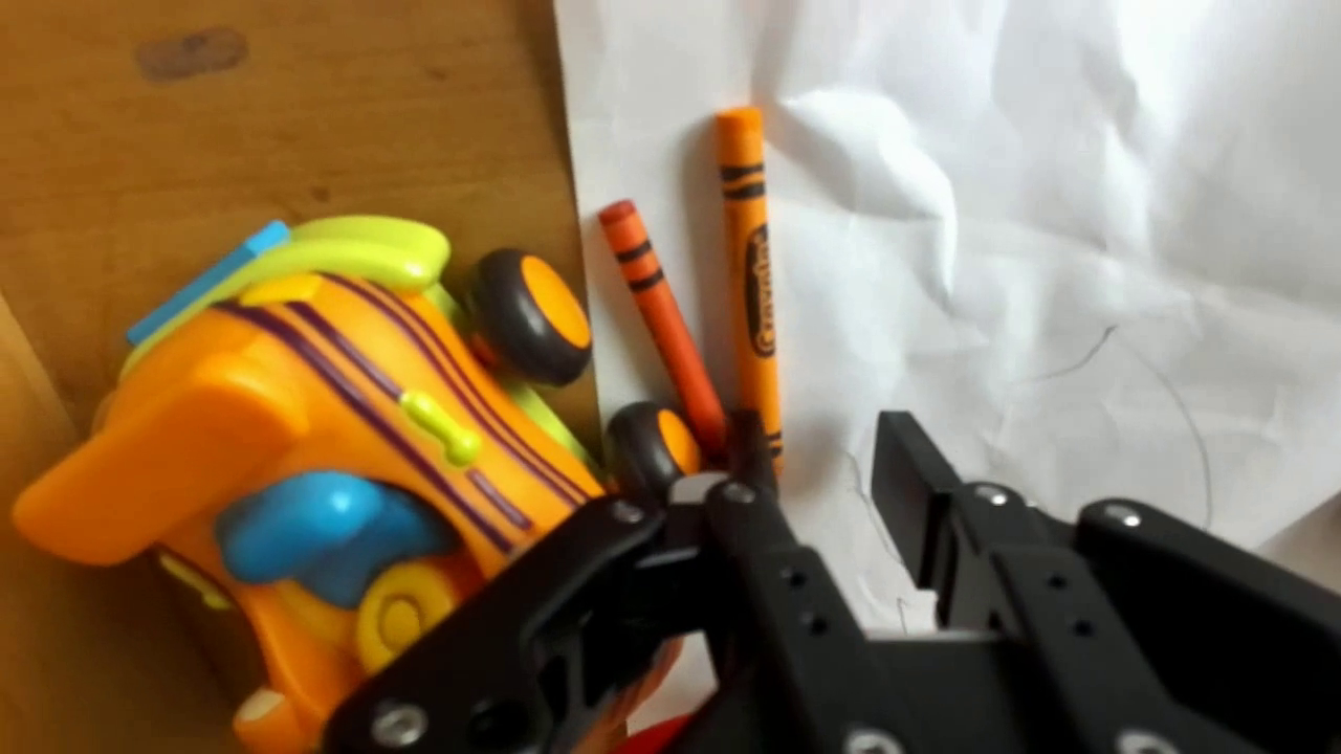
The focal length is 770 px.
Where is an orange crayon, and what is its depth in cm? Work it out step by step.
Pixel: (748, 263)
Edge pixels: (737, 108), (756, 410)
Span in pixels = √((756 − 737)² + (410 − 108)²) = 303 px
Real span ≈ 6.3 cm
Depth = focal length × real span ÷ span in pixels = 770 × 6.3 ÷ 303 = 16.0 cm
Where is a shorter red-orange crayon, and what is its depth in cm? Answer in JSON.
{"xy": [672, 326], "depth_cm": 15.7}
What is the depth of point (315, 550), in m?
0.125
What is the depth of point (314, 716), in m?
0.133
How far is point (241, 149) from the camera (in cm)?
14.3
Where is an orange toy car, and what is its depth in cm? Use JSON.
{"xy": [355, 419], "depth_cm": 12.2}
